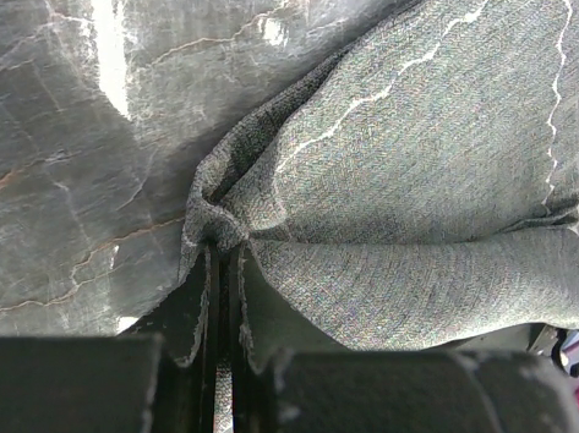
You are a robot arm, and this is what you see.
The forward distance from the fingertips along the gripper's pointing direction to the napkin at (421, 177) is 4.8 centimetres.
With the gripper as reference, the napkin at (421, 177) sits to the right.
